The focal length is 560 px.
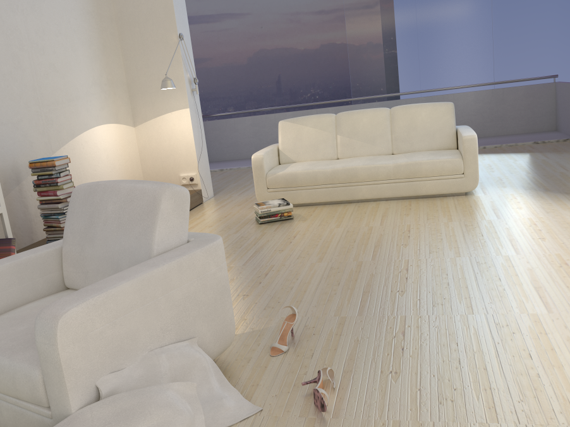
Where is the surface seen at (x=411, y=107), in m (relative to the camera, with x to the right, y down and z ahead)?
(1.31, -1.09, 5.83)

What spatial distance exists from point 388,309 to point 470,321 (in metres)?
0.42

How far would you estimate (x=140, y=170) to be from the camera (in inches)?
257

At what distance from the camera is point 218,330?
2.38 m

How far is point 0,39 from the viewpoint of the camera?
14.6 feet

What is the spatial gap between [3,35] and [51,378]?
3.66m

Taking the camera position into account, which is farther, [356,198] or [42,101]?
[356,198]

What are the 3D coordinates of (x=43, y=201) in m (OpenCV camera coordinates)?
(-1.93, -0.10, 4.45)

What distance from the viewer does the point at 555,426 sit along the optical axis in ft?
5.99

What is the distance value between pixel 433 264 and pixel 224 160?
7127 millimetres

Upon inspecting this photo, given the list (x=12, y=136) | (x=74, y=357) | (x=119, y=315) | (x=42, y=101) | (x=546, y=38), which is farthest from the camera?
(x=546, y=38)

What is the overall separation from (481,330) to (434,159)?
116 inches

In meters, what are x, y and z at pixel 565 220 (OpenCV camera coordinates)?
(2.03, 0.05, 4.09)

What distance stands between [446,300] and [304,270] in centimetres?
104

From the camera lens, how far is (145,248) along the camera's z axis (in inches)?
89.8

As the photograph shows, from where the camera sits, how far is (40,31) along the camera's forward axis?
16.2 feet

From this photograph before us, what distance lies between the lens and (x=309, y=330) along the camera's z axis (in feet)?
9.05

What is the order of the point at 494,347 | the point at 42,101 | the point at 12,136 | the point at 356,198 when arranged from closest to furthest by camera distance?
the point at 494,347, the point at 12,136, the point at 42,101, the point at 356,198

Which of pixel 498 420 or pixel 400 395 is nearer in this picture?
pixel 498 420

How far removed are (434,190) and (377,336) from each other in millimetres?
2986

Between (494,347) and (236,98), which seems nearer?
(494,347)

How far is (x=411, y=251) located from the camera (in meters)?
3.80

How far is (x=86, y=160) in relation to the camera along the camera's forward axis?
5.50 metres
